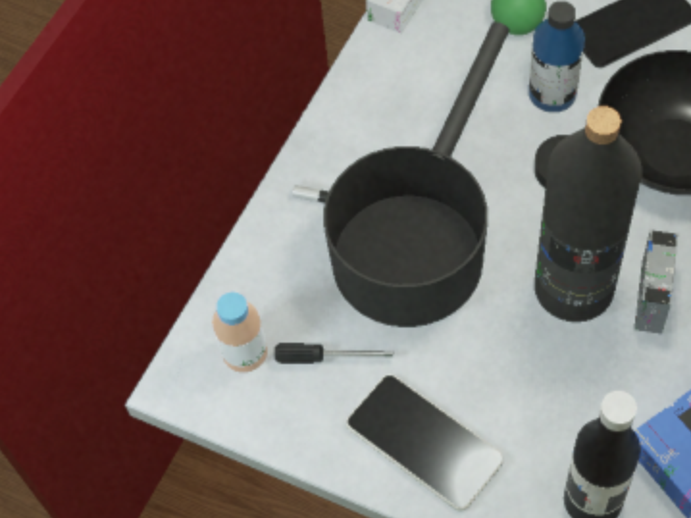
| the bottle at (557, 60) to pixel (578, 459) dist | 0.48 m |
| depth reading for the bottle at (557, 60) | 1.50 m |
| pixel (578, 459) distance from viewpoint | 1.23 m |
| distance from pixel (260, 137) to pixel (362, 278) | 0.86 m |
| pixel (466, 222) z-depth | 1.51 m |
